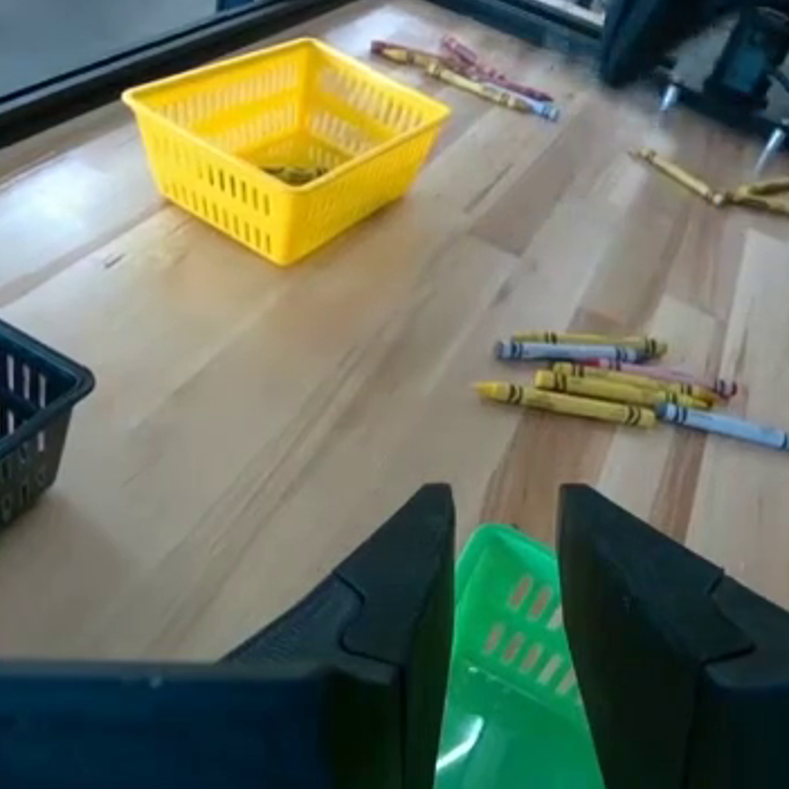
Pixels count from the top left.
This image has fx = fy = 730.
Please work out how wide the yellow plastic bin at x=286, y=106 is. Measure in cm.
13.5
